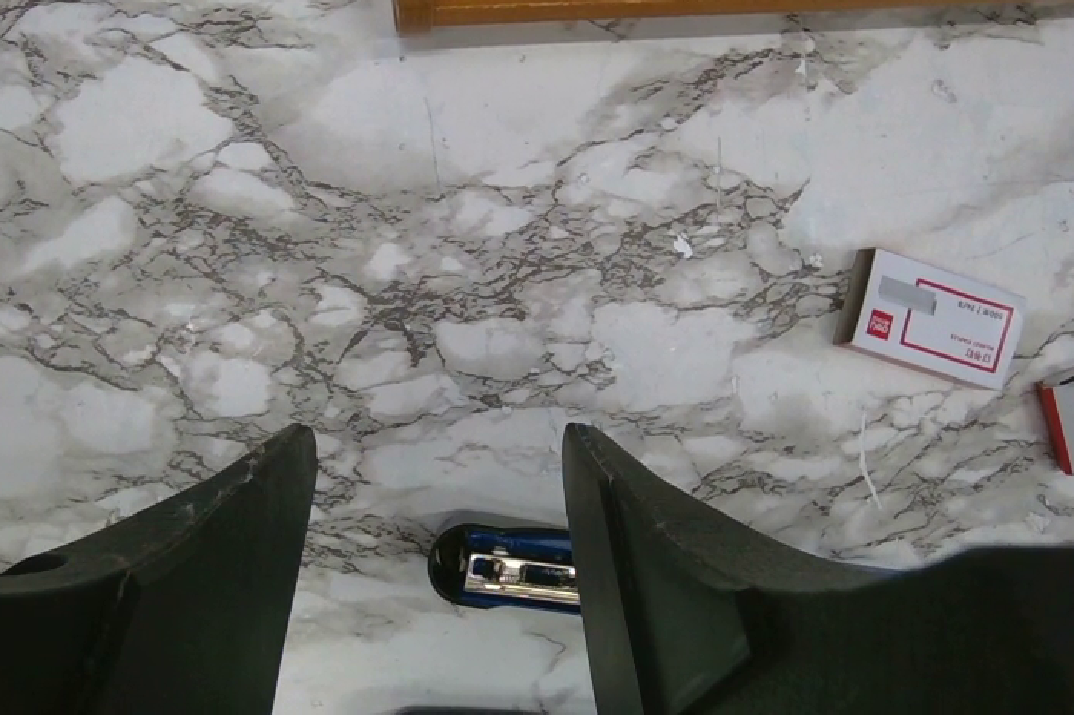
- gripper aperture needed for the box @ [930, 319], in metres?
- 0.039 m
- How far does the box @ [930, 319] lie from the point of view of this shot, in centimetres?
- 25.5 cm
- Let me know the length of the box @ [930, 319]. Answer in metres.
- 0.070 m
